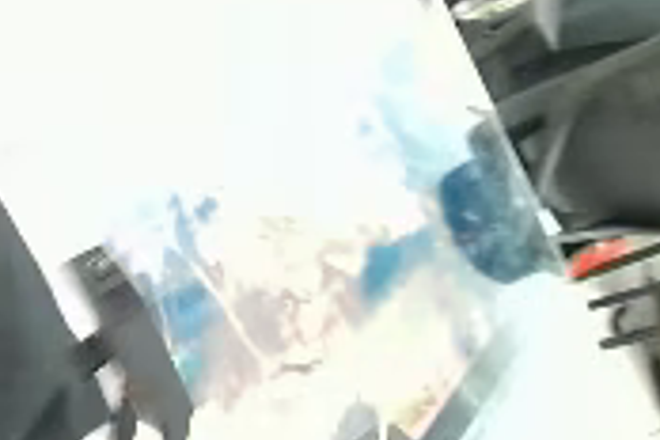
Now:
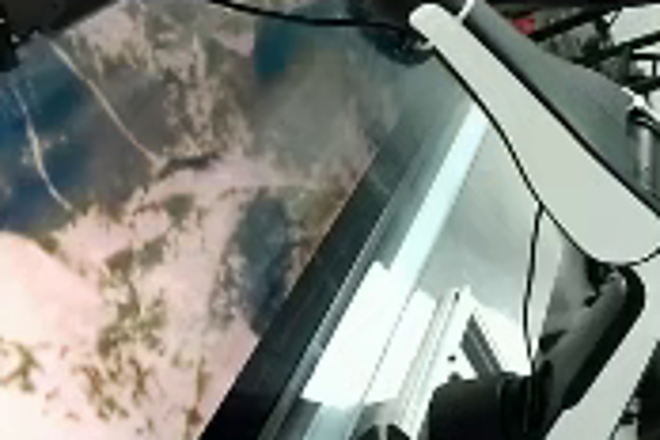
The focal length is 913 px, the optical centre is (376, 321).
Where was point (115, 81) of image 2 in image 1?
[239, 297]
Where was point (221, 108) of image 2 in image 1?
[329, 322]
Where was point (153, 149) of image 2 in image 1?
[267, 357]
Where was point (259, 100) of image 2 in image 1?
[363, 316]
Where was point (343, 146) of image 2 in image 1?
[437, 359]
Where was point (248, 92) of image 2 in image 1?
[353, 309]
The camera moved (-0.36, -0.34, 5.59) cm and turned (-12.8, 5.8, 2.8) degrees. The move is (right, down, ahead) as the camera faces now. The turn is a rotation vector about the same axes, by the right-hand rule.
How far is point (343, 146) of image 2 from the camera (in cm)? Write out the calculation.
Match in image 1: (437, 359)
Lens distortion: small
Without the rotation = (437, 359) rotated by (12.8, -5.8, -2.8) degrees = (341, 152)
Disparity in y = 152 − 146 = 6 px, too small to triangulate
Estimated depth ≈ 89.9 cm
